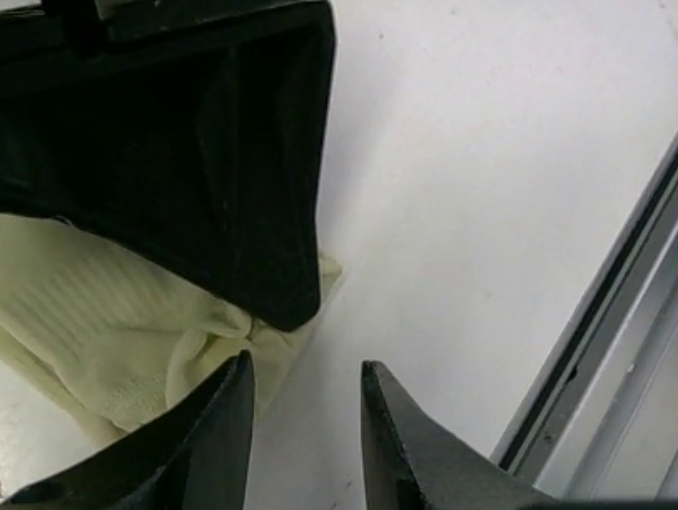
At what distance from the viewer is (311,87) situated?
135mm

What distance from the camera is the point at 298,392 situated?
0.189 metres

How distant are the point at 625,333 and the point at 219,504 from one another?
6.84 inches

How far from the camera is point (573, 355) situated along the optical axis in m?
0.220

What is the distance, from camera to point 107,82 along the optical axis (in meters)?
0.109

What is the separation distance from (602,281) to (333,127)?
109 millimetres

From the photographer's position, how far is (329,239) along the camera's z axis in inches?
8.05

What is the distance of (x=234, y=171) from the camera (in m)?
0.133

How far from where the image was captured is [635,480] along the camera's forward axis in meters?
0.211

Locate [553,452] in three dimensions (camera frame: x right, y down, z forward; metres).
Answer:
(0.069, 0.063, 0.206)

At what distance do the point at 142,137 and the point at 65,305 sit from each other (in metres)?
0.064

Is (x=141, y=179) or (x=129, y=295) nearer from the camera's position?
(x=141, y=179)

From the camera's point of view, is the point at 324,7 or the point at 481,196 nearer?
the point at 324,7

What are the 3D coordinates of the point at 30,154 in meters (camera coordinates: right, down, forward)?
(-0.047, -0.015, 0.101)

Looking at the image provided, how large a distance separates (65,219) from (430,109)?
149 millimetres

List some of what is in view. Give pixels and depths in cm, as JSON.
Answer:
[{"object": "cream sock", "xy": [117, 325], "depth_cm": 16.5}]

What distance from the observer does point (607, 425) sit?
0.701 feet

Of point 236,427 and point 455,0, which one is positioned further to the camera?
point 455,0
